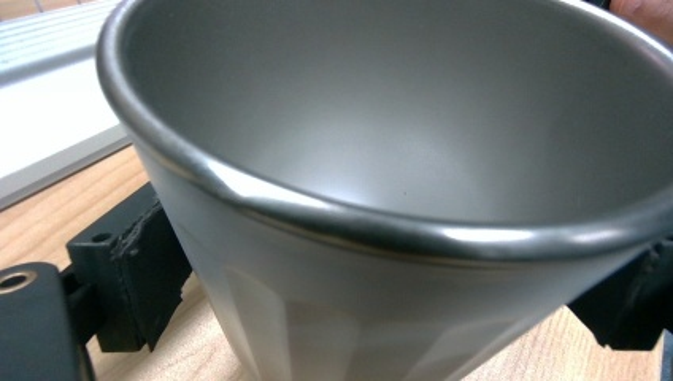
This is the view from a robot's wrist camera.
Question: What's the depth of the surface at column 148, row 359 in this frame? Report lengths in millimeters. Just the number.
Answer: 113

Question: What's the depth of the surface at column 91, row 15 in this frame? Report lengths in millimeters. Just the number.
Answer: 253

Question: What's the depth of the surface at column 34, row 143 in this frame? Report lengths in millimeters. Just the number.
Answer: 158

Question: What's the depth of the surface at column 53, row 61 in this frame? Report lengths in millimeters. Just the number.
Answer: 205

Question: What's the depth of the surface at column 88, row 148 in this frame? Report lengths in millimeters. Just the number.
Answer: 164

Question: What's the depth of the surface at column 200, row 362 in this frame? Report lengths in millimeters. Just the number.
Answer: 114

